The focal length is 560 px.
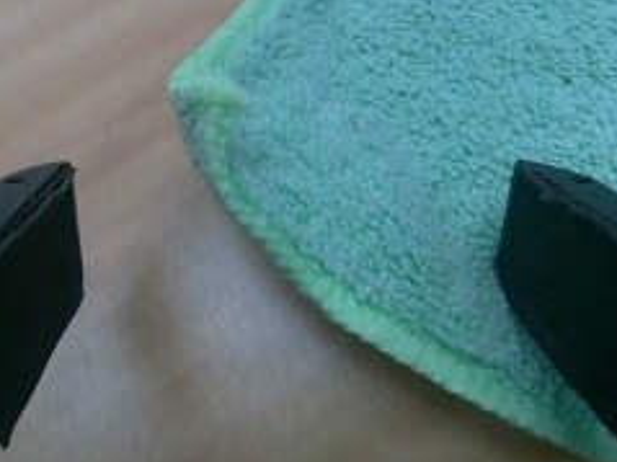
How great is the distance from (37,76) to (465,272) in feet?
0.351

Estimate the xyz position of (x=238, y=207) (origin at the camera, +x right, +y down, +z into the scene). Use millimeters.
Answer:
(-13, -4, 103)

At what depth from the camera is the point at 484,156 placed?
0.105 metres

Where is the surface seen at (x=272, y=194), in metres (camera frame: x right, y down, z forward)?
(-0.007, -0.007, 0.103)

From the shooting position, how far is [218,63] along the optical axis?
11.2 centimetres

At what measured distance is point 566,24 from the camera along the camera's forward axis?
11.5cm

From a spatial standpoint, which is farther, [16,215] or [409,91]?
[409,91]

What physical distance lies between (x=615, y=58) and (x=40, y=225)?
0.109 meters

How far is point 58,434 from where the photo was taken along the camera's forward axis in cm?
10.3

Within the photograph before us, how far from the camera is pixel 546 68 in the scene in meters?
0.111

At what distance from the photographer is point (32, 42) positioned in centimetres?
13.1

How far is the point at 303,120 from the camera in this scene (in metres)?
0.107

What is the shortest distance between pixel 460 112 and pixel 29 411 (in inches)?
3.97

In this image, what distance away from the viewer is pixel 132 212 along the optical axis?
4.57 inches

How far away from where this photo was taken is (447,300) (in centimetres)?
9.7

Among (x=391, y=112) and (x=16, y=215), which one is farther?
(x=391, y=112)

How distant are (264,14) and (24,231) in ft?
0.230

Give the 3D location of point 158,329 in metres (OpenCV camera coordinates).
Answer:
(-0.030, 0.019, 0.108)

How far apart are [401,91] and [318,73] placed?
0.017 m

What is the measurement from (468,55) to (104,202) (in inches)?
3.19
